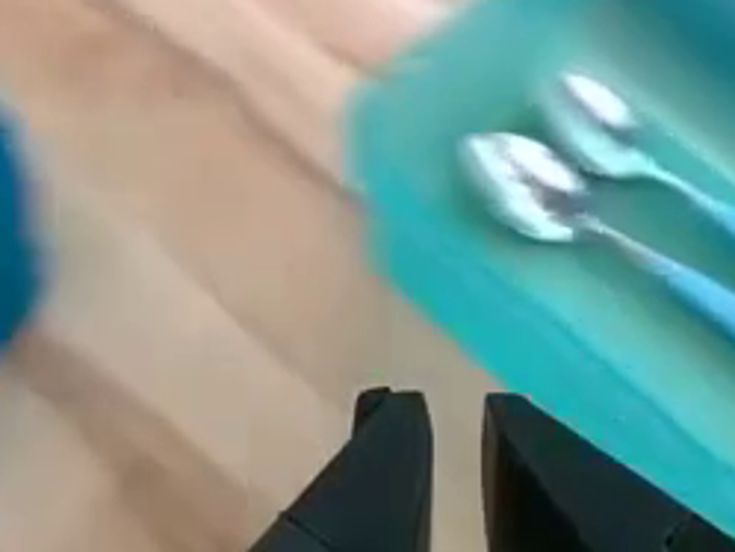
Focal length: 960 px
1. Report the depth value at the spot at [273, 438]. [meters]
0.27 m
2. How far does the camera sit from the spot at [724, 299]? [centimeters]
28 cm
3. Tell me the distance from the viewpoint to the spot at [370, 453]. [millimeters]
88 mm
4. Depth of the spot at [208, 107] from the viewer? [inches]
13 in
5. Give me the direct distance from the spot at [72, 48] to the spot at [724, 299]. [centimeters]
23 cm
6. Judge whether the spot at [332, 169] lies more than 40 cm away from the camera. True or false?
false
